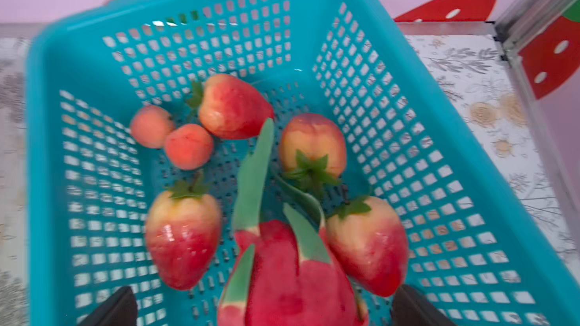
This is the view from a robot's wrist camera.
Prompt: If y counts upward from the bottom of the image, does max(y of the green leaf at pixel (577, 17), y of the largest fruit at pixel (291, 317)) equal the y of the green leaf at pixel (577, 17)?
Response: yes

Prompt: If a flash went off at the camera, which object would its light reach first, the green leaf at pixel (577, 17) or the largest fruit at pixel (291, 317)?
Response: the largest fruit

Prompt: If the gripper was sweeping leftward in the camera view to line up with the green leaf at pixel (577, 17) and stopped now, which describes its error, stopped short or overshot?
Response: overshot

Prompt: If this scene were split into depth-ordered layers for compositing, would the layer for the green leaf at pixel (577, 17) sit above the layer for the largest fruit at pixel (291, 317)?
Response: no

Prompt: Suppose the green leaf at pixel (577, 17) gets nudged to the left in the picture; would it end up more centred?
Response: yes

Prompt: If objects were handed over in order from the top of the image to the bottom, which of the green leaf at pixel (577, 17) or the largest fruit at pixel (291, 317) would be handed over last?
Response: the largest fruit

